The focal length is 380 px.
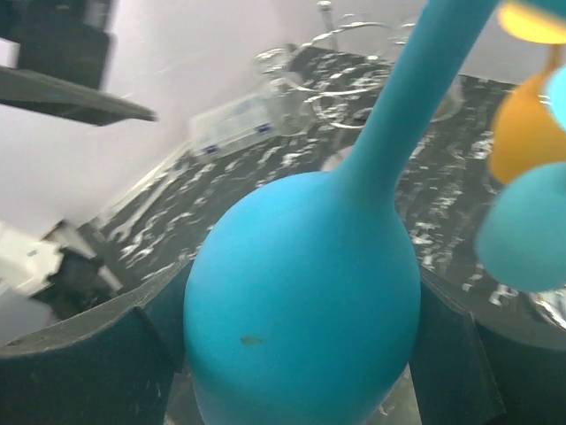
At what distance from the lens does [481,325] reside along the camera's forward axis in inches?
2.91

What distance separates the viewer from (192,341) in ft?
0.343

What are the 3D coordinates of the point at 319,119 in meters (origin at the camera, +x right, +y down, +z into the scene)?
(0.079, -0.196, 0.812)

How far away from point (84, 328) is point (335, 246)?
0.055m

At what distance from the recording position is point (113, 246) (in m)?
0.771

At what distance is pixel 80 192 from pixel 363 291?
3.034ft

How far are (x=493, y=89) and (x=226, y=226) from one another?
0.763m

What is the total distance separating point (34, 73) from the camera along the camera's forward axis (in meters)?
0.213

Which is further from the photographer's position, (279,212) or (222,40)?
(222,40)

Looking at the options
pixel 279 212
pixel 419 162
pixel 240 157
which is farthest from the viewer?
pixel 240 157

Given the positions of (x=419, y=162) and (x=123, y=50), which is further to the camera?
(x=123, y=50)

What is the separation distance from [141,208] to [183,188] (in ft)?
0.317

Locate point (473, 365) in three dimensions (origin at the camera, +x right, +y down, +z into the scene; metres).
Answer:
(0.038, 0.031, 0.074)

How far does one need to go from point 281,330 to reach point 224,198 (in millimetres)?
681

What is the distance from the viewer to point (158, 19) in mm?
844

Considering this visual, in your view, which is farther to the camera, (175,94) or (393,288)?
(175,94)

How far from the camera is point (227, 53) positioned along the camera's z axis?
993 mm

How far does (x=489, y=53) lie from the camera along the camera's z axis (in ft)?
2.268

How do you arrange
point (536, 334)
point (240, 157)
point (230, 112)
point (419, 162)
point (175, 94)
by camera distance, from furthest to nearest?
point (175, 94)
point (230, 112)
point (240, 157)
point (419, 162)
point (536, 334)

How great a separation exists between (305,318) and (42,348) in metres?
0.051

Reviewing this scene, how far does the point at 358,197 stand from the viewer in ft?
0.270

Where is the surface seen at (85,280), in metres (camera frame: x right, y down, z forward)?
(-0.292, 0.101, 0.581)

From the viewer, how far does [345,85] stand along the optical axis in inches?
33.77
